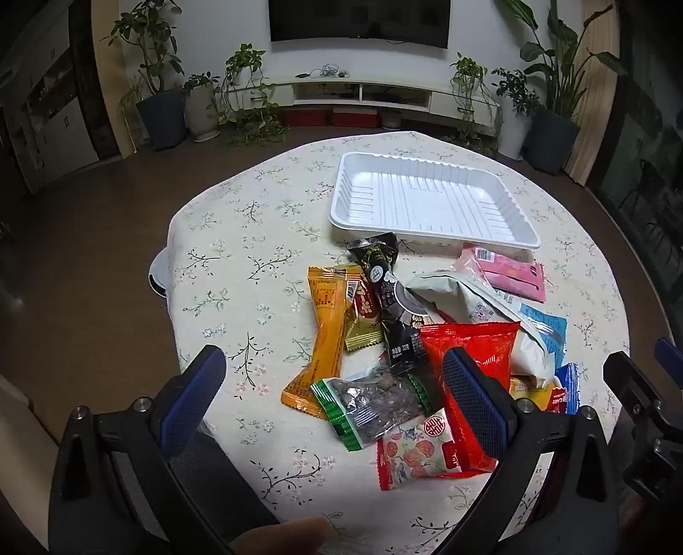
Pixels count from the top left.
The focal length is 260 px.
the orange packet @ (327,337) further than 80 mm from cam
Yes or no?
yes
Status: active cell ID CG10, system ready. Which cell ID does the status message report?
The reported cell ID is CG10.
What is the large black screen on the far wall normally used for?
Watching TV
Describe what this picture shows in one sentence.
A robot gripper is poised over a pile of colourful snack packets beside an empty white tray on a table with a floral cloth, in a room with potted plants and a television.
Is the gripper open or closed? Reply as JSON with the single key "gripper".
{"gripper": "open"}
